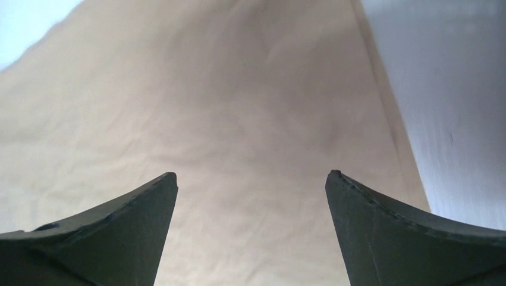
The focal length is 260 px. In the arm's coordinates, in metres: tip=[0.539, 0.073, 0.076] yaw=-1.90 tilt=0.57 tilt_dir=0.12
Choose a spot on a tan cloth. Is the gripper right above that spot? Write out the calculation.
Tan cloth: pixel (239, 107)
Spot straight below the gripper: (266, 145)
Offset right in the image ~ -0.019 m
Offset up in the image ~ 0.028 m
Image right, in the arm's axes = (cos(yaw), sin(yaw)) = (cos(-1.90), sin(-1.90)) = (-0.323, -0.946)
Image up, in the arm's axes = (-sin(yaw), cos(yaw)) = (0.946, -0.323)
Move = offset right * image right + offset up * image up = -0.019 * (-0.323, -0.946) + 0.028 * (0.946, -0.323) = (0.033, 0.009) m
Target = tip + move = (0.539, 0.073) + (0.033, 0.009) = (0.572, 0.082) m
Length of the move = sqrt(0.033**2 + 0.009**2) = 0.034 m
Lined up (within 0.02 m)? 0.034 >= 0.02, so no
